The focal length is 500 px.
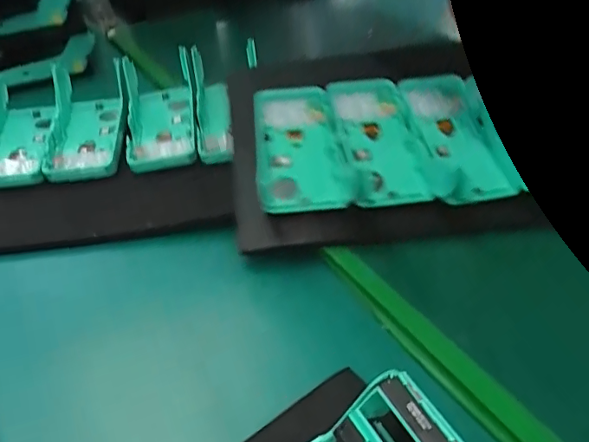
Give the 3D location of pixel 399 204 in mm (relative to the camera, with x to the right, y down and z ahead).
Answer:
(96, -15, 452)

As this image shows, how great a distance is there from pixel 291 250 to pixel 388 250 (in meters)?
0.089

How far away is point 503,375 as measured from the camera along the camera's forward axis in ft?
1.747

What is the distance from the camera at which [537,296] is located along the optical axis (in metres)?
0.519

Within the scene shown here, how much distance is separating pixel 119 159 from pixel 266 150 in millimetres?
161

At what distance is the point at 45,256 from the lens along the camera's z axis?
1.530 ft

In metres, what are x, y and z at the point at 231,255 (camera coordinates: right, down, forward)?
(-0.061, 0.033, 0.479)

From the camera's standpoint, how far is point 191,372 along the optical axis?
504 mm

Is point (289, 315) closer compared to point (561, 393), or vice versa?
point (289, 315)

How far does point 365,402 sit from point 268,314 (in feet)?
0.691

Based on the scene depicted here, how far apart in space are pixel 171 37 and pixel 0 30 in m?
0.315

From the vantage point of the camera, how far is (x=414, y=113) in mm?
506

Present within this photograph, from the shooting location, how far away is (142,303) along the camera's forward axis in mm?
490

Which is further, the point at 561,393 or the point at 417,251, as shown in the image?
the point at 561,393

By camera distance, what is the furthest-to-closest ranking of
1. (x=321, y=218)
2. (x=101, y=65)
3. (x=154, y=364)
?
(x=101, y=65), (x=154, y=364), (x=321, y=218)

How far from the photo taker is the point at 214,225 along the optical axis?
46.6 centimetres

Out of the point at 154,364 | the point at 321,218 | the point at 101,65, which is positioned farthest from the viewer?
the point at 101,65

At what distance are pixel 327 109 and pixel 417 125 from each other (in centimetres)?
9.3

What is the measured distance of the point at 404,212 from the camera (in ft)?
1.491

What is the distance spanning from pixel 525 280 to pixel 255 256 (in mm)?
283

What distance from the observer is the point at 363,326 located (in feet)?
1.573

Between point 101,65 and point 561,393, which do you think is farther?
point 101,65

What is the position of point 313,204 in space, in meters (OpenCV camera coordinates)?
(0.018, -0.015, 0.448)
